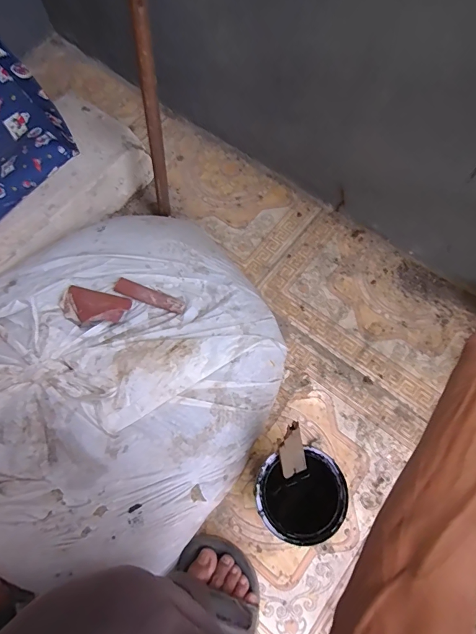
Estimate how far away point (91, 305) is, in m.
0.52
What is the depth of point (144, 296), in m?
0.52
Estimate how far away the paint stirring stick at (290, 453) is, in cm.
43.5
